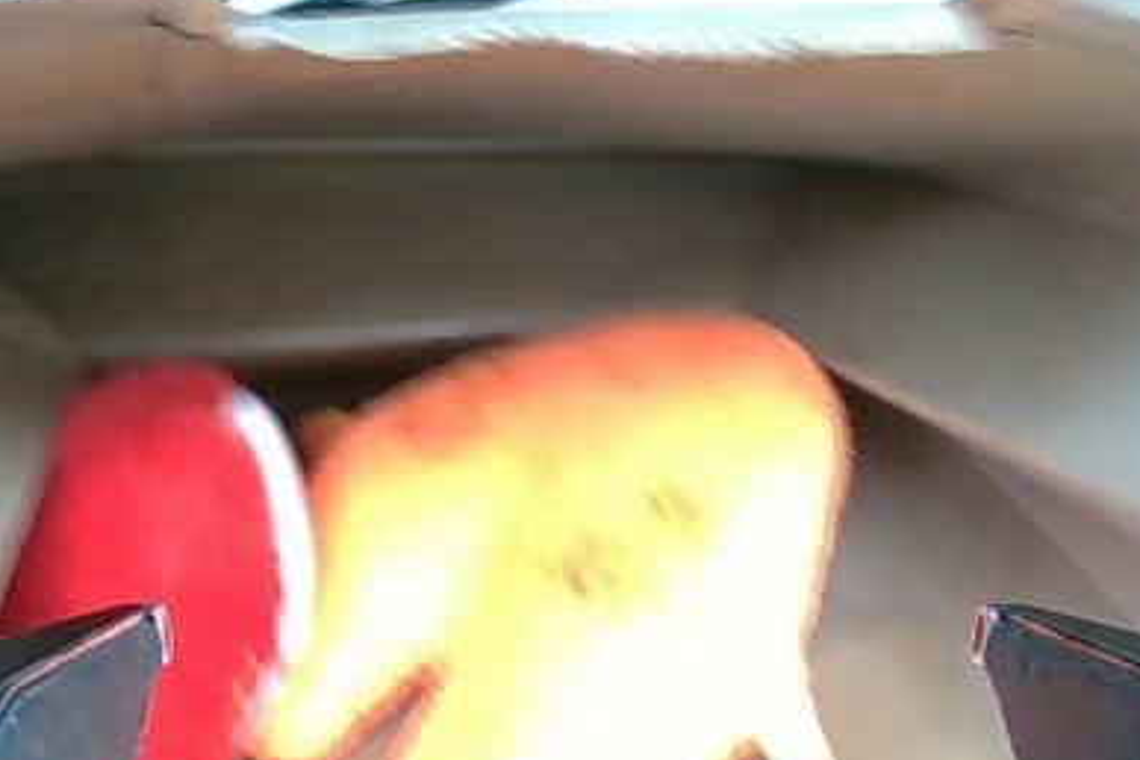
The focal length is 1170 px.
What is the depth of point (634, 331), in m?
0.197
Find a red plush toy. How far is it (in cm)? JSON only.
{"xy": [163, 567], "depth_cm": 17.2}
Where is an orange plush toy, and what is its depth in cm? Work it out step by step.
Pixel: (575, 596)
Edges: (318, 598), (813, 625)
Size in the image = √((813 - 318)² + (625 - 598)²) = 496 px
Physical size ≈ 7.6 cm
Depth = focal length × physical size / size in the image = 1170 × 7.6 / 496 = 17.9 cm
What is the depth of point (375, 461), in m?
0.190
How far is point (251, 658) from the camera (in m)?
0.173
